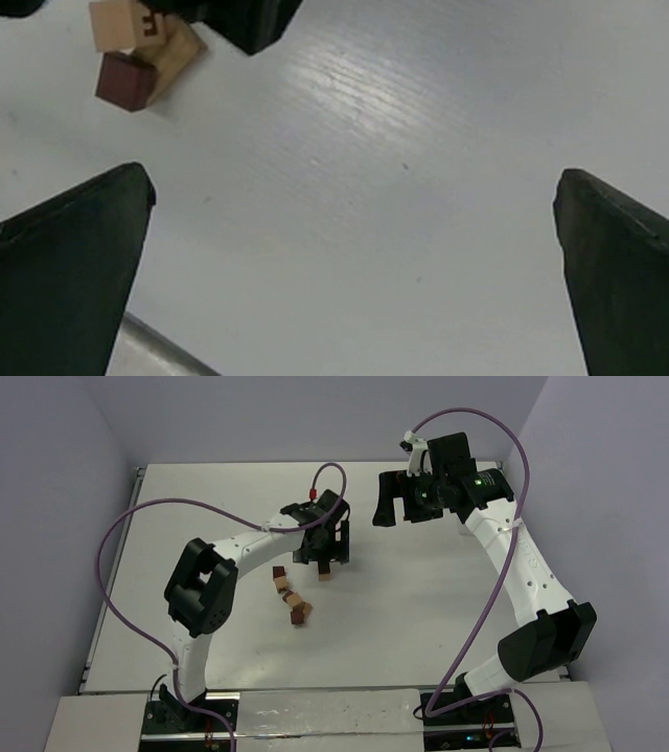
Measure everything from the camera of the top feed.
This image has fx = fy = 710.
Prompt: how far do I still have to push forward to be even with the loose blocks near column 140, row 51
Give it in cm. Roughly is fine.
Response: I'd say 22 centimeters.

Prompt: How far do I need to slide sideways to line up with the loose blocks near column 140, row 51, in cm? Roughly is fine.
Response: 14 centimeters to the left, approximately.

